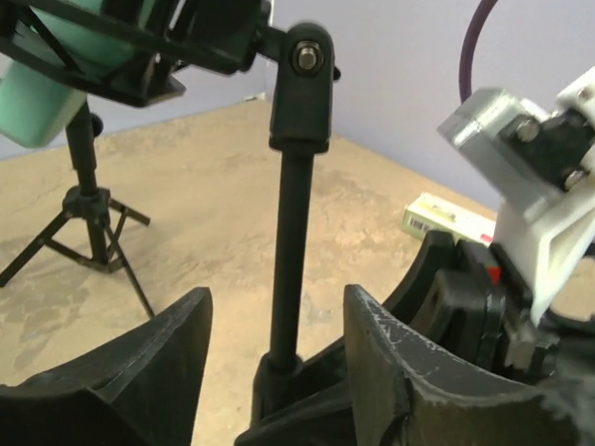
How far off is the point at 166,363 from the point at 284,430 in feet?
0.30

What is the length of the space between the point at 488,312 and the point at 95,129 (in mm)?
336

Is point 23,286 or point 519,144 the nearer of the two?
point 519,144

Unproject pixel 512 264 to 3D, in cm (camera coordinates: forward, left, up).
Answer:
(14.9, -7.6, -1.5)

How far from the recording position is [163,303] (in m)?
0.40

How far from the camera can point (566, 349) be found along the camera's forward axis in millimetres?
145

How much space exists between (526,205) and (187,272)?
0.36 metres

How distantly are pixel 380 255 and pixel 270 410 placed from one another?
1.110ft

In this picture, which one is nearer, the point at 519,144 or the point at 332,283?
the point at 519,144

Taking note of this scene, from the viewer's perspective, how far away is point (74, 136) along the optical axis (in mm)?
330

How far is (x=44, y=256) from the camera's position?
42.9cm

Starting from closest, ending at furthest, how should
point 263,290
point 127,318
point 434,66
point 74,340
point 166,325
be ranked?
1. point 166,325
2. point 74,340
3. point 127,318
4. point 263,290
5. point 434,66

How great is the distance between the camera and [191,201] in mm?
543

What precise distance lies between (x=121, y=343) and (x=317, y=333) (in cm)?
31.8

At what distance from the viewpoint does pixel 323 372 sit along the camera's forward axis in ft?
0.64

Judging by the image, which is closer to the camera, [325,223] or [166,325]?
[166,325]

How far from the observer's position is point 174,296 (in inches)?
16.15

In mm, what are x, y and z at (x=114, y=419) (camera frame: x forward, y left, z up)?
(67, 29, -31)

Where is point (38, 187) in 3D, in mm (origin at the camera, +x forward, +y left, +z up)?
(525, 318, 44)

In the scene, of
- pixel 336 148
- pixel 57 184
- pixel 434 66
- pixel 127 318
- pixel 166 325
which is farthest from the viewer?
pixel 336 148

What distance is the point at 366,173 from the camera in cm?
66.4

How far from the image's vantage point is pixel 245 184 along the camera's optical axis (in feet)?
1.95
